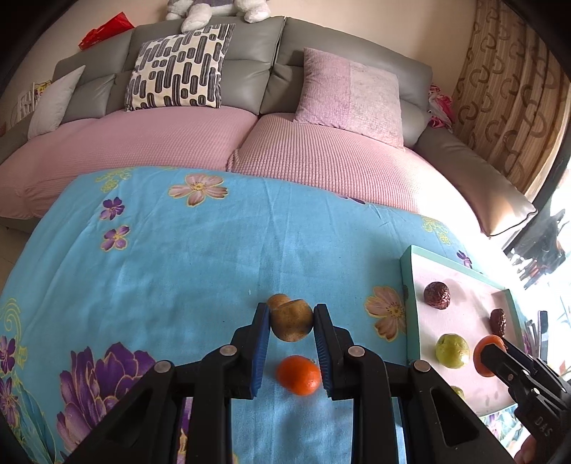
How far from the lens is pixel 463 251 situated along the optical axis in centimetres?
35.0

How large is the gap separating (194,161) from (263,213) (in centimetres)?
22.7

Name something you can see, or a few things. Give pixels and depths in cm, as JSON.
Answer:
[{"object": "blue floral cloth", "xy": [185, 257], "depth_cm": 21.9}]

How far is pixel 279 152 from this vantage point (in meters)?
0.434

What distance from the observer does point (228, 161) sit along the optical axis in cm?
43.4

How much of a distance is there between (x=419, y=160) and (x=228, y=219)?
0.710 metres

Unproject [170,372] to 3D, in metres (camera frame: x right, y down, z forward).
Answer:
(-0.042, 0.043, 0.061)

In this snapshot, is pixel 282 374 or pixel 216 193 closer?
pixel 282 374

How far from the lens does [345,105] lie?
0.578 meters

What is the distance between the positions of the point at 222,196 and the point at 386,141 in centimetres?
62.6

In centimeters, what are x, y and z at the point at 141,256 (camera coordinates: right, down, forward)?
(-16.5, 0.5, 20.4)

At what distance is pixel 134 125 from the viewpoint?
0.429 m

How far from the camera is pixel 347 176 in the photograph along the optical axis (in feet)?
1.395

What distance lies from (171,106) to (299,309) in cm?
78.5

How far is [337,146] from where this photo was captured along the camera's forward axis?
50.7 centimetres

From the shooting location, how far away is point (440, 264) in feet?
0.908

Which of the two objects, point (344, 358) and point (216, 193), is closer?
point (344, 358)

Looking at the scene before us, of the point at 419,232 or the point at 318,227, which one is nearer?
the point at 318,227
